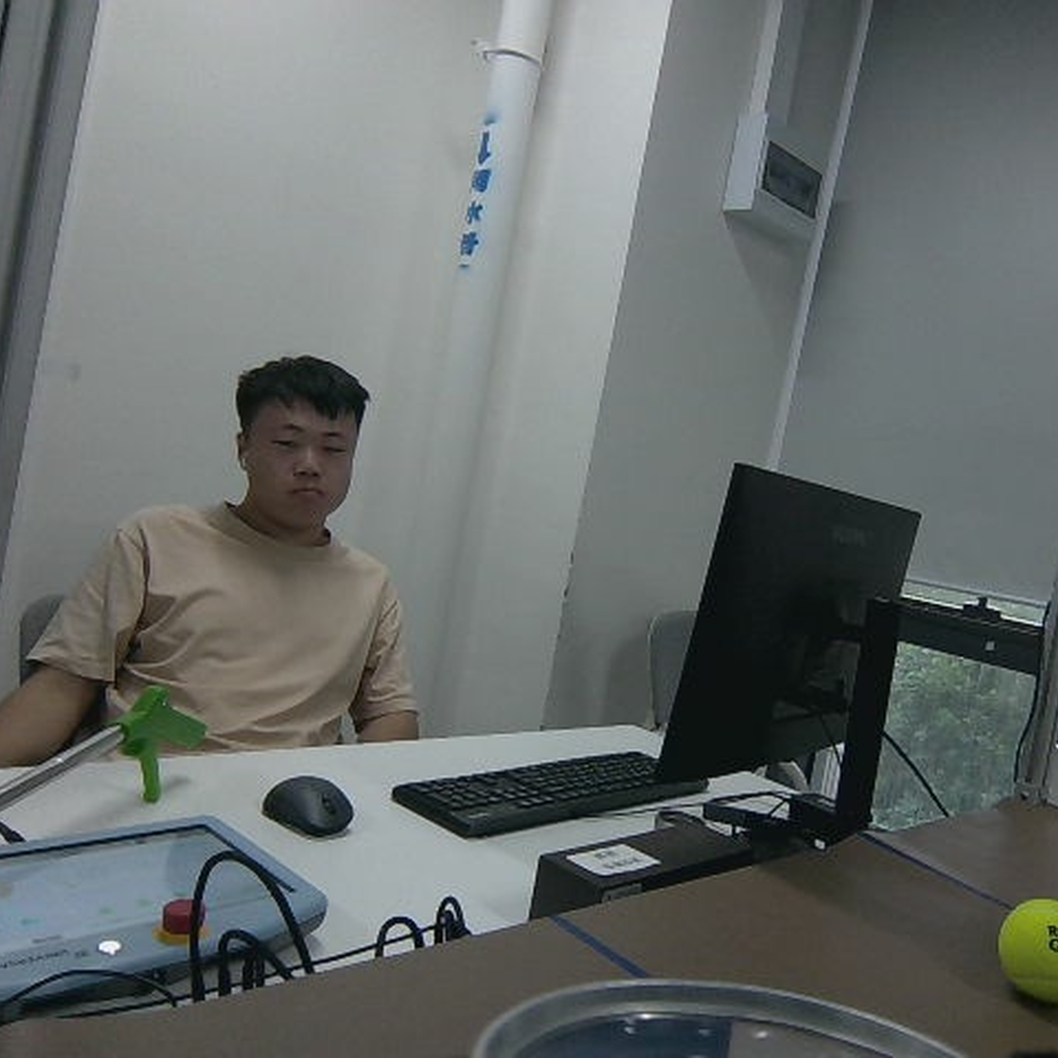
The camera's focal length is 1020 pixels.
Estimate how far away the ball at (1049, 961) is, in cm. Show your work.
Physical size ≈ 6.6 cm
Opposite edges: (1049, 900), (1049, 1001)
Size in the image = 1001 − 900 = 101 px
Depth = focal length × physical size / size in the image = 1020 × 6.6 / 101 = 66.7 cm
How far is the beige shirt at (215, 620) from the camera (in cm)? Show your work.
Physical size ≈ 53.7 cm
Opposite edges: (93, 568), (415, 706)
Size in the image = √((415 − 93)² + (706 − 568)²) = 350 px
Depth = focal length × physical size / size in the image = 1020 × 53.7 / 350 = 156.5 cm
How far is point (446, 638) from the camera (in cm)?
259.1
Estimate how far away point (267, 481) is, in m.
1.60
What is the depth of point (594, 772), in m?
1.37
